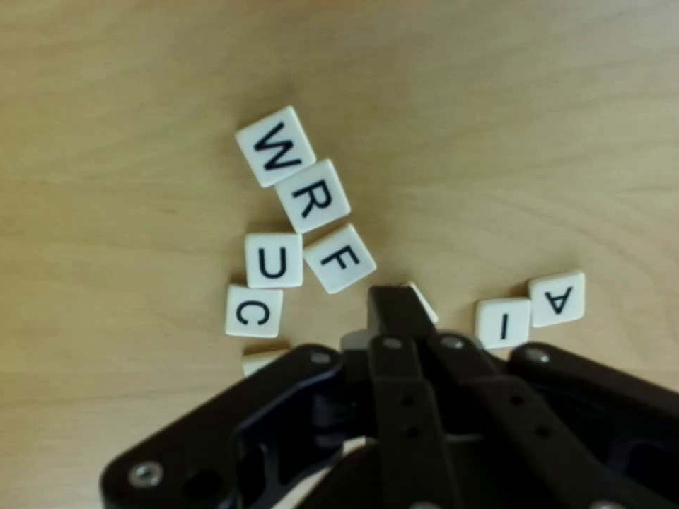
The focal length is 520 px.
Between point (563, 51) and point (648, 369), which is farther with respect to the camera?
point (648, 369)

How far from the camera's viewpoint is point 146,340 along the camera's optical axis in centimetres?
17.8

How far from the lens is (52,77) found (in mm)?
140

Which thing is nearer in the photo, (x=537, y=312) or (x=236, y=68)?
(x=236, y=68)

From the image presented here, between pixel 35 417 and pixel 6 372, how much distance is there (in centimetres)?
2.1

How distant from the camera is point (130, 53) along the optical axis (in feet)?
0.46

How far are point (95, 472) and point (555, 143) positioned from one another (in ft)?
0.68

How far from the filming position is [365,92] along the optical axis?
153 millimetres

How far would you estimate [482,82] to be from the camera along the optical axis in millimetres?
157

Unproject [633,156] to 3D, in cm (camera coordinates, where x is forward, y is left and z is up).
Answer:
(17.3, -9.3, 3.1)

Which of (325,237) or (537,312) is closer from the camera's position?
(325,237)

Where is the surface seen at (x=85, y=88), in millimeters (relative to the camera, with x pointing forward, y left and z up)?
(142, 72, 47)

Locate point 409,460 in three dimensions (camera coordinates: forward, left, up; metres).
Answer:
(0.081, -0.011, -0.032)

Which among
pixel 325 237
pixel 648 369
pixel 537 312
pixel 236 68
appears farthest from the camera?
pixel 648 369

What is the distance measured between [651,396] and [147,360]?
150 millimetres

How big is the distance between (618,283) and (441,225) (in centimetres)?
7.1

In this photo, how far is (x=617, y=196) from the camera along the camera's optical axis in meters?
0.18

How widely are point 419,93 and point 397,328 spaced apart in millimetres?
70

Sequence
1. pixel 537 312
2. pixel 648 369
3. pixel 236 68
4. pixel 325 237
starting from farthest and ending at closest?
pixel 648 369 → pixel 537 312 → pixel 325 237 → pixel 236 68

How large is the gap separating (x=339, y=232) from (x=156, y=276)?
62mm

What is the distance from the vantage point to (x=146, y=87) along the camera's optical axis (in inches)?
5.68

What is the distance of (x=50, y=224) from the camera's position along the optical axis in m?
0.16

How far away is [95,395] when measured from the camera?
0.607 ft
